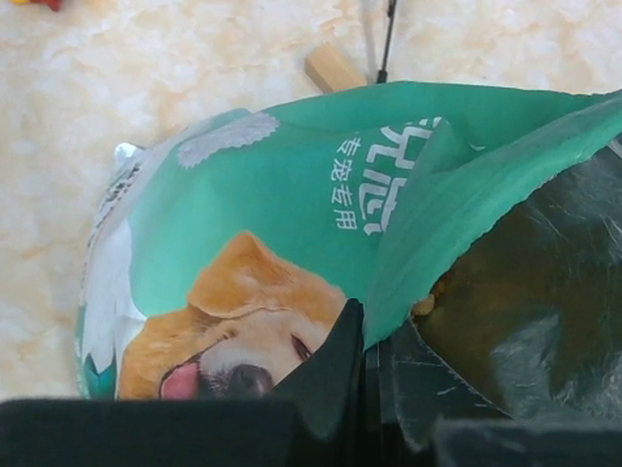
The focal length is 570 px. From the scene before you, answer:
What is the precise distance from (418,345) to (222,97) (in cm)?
40.2

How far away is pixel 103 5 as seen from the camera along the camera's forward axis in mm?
484

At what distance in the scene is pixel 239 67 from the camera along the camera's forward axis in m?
0.477

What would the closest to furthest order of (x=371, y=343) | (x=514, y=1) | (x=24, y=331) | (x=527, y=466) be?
(x=527, y=466) < (x=371, y=343) < (x=24, y=331) < (x=514, y=1)

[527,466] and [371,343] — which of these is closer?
[527,466]

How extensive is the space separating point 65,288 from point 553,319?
38.8 centimetres

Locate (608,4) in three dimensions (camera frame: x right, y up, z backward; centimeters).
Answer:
(27.1, 20.9, -48.5)

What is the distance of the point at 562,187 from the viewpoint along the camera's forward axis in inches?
6.57

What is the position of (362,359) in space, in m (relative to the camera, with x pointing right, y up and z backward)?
(0.009, -0.023, -0.101)

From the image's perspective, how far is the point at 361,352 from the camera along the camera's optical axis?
0.343ft

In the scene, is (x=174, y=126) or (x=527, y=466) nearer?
(x=527, y=466)

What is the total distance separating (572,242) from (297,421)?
156mm

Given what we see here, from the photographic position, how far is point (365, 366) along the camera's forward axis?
0.098 metres

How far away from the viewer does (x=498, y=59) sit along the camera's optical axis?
1.569 ft

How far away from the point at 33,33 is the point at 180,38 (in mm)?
117

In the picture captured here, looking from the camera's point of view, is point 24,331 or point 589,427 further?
point 24,331

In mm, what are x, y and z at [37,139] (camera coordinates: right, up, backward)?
(-214, 74, -470)

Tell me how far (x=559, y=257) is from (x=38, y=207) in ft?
1.350

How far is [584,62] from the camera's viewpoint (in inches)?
18.82

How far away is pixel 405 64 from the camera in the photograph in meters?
0.478

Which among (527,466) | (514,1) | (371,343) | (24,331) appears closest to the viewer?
(527,466)

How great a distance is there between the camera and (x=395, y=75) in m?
0.477

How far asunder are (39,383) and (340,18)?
37.6 cm
